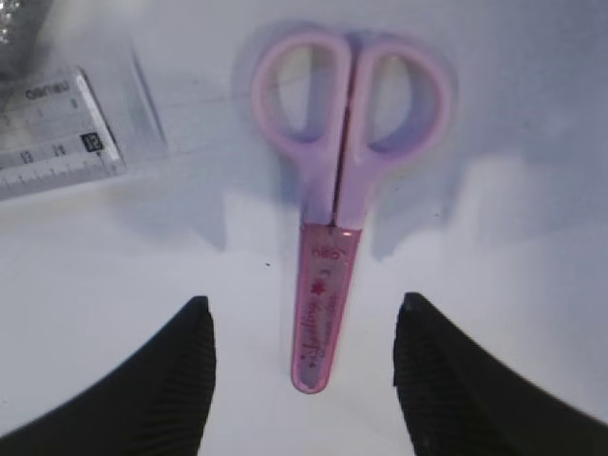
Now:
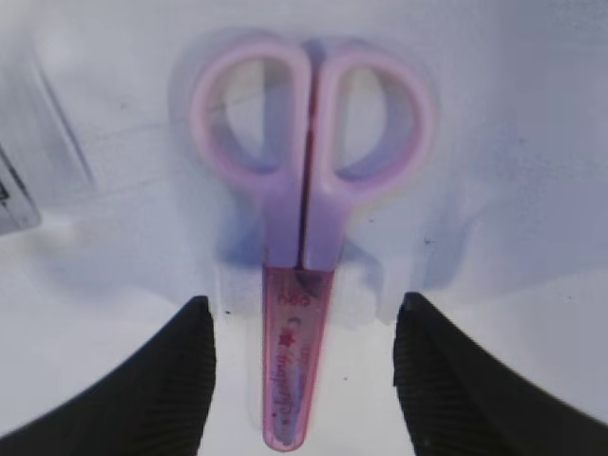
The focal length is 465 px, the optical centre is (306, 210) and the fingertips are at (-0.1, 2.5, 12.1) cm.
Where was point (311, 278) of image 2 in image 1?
[341, 236]
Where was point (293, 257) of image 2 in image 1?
[327, 216]
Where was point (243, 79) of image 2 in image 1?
[294, 63]
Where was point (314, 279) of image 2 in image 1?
[344, 237]
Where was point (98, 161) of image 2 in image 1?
[171, 127]
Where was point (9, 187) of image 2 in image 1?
[105, 140]
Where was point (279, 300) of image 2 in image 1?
[313, 253]
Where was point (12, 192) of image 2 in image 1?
[107, 144]
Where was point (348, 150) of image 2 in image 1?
[378, 126]
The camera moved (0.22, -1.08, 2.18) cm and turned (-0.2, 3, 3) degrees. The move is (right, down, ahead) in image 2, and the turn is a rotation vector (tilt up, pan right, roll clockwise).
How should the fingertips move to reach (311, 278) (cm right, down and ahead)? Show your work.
Same point in image 1: (341, 236)
Lens distortion: small
Without the rotation = (341, 236) rotated by (0.2, -3, -3) degrees = (318, 233)
Shift in y = 233 − 278 = -45 px
Pixels from centre = 233 − 210 = 23 px
Depth = (focal length × move down − pixels from centre × move ahead) / shift = (465 × (-1.08) − 23 × 2.18) / (-45) = (-502.2 − 50.14) / (-45) = -552.34 / (-45) = 12.3 cm
Right of the camera = (x − centre x) × depth / focal length = (311 − 306) × 12.3 / 465 = 0.1 cm
Down from the camera = (y − centre y) × depth / focal length = (278 − 210) × 12.3 / 465 = 1.8 cm
Offset = (right, down, depth) − fingertips = (0.1, 1.8, 12.3) − (-0.1, 2.5, 12.1) = (0.2, -0.7, 0.2) cm
Would closing now pinch that exact spot? yes
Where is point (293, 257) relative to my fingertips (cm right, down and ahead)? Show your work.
Same point in image 1: (327, 216)
Lens distortion: small
Without the rotation = (327, 216) rotated by (0.2, -3, -3) degrees = (303, 214)
Shift in y = 214 − 257 = -43 px
Pixels from centre = 214 − 210 = 4 px
Depth = (focal length × move down − pixels from centre × move ahead) / shift = (465 × (-1.08) − 4 × 2.18) / (-43) = (-502.2 − 8.72) / (-43) = -510.92 / (-43) = 11.9 cm
Right of the camera = (x − centre x) × depth / focal length = (293 − 306) × 11.9 / 465 = -0.3 cm
Down from the camera = (y − centre y) × depth / focal length = (257 − 210) × 11.9 / 465 = 1.2 cm
Offset = (right, down, depth) − fingertips = (-0.3, 1.2, 11.9) − (-0.1, 2.5, 12.1) = (-0.2, -1.3, -0.2) cm
Would closing now pinch that exact spot? maybe
